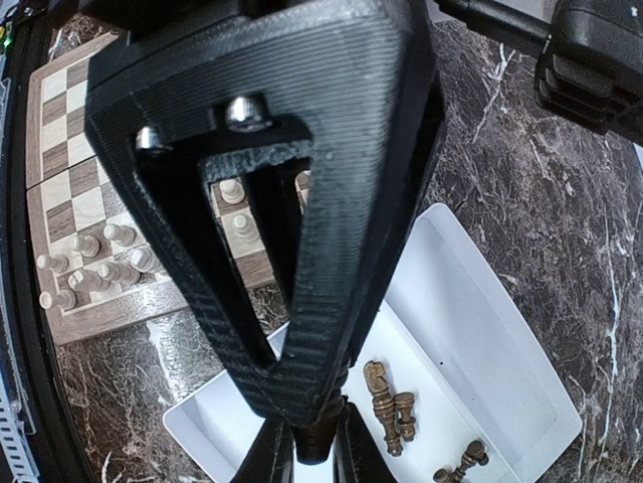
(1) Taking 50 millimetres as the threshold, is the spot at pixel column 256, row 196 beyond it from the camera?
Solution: yes
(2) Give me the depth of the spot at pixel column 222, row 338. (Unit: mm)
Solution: Depth: 72 millimetres.
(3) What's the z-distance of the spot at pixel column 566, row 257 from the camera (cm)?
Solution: Approximately 28.0 centimetres.
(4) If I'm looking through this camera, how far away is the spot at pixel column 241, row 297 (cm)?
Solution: Roughly 7.3 centimetres from the viewpoint.
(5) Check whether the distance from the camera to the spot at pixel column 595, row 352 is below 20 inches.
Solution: yes
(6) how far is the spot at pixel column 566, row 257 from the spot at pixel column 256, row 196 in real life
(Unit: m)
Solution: They're about 0.328 metres apart.
